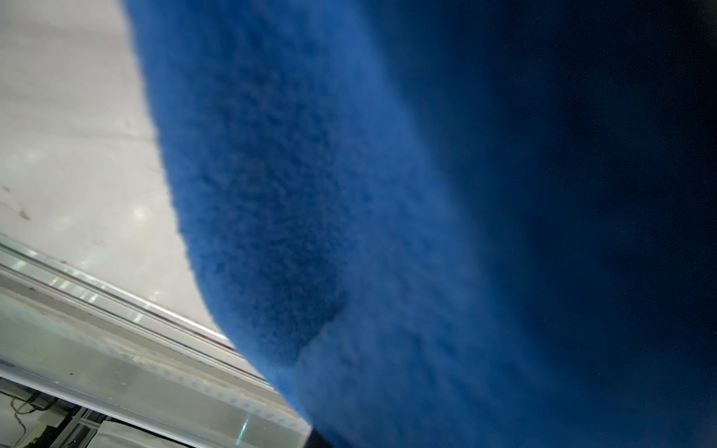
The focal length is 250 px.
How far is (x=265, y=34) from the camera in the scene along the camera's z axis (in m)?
0.064

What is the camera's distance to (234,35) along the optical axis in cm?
6.3

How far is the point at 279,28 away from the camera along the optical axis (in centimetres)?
6.3
